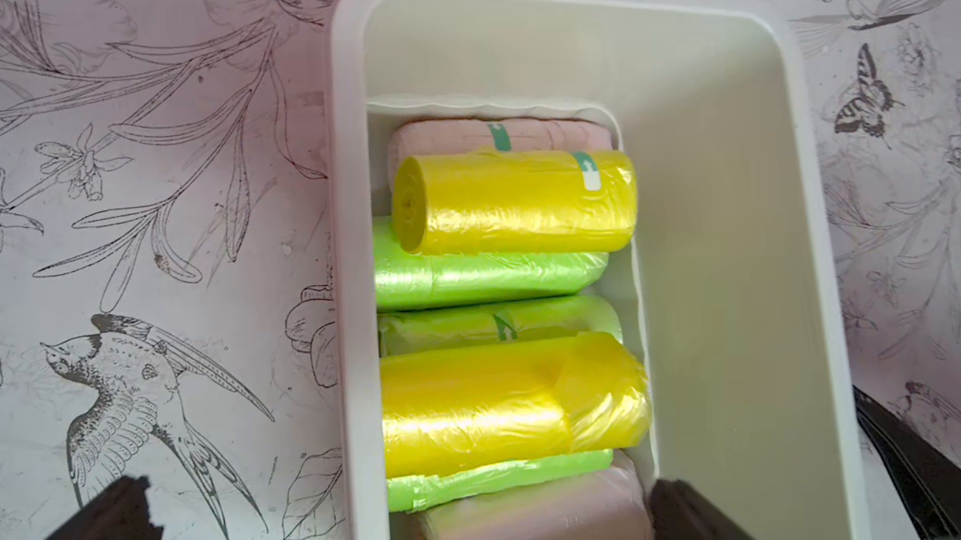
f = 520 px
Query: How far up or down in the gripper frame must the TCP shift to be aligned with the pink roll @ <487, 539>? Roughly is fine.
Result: down 17 cm
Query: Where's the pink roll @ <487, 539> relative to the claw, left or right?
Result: right
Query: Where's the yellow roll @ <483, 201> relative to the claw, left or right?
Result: right
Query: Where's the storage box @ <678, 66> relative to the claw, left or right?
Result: right
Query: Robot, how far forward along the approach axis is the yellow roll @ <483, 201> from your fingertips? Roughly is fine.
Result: 16 cm
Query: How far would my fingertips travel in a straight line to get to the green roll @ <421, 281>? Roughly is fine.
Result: 17 cm
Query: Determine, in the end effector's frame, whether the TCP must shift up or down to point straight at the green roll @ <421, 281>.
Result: down
